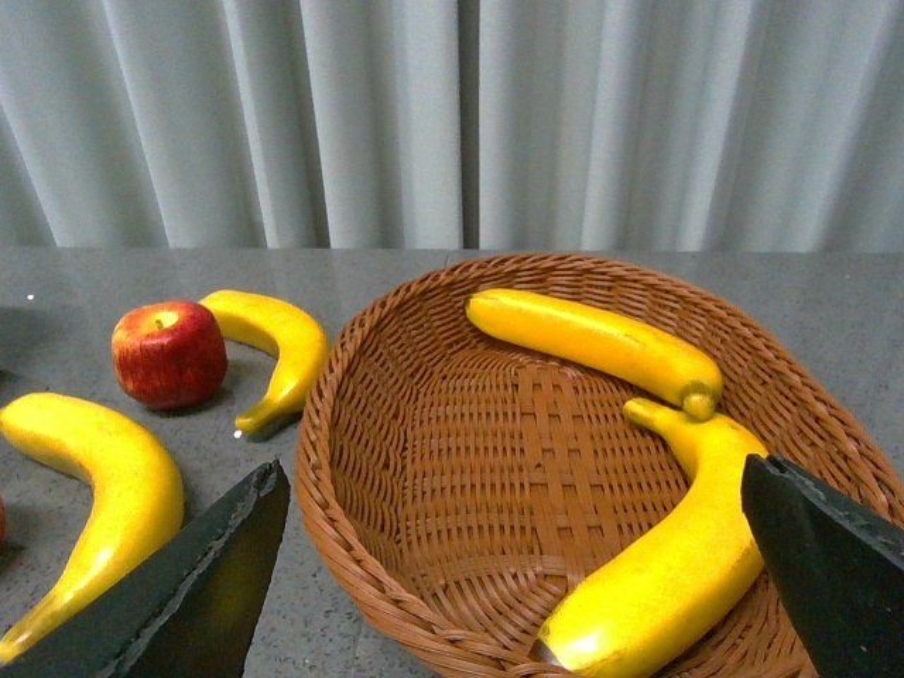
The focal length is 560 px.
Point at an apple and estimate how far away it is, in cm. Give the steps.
Position in the image: (167, 345)
Edge pixels: (161, 303), (178, 408)
Span in pixels = sqrt((178 - 161)^2 + (408 - 303)^2) = 106 px
Actual span: about 7.0 cm
Depth = focal length * actual span / span in pixels = 560 * 7.0 / 106 = 37.0 cm
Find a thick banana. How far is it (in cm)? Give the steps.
Position in the image: (629, 349)
Edge pixels: (477, 292), (721, 391)
Span in pixels = sqrt((721 - 477)^2 + (391 - 292)^2) = 263 px
Actual span: about 17.4 cm
Depth = focal length * actual span / span in pixels = 560 * 17.4 / 263 = 37.0 cm
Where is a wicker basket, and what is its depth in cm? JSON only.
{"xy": [475, 472], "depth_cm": 31.3}
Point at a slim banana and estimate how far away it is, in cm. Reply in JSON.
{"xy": [664, 592], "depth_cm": 20.7}
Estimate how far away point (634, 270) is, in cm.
40.6
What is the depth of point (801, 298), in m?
0.526
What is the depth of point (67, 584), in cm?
22.5
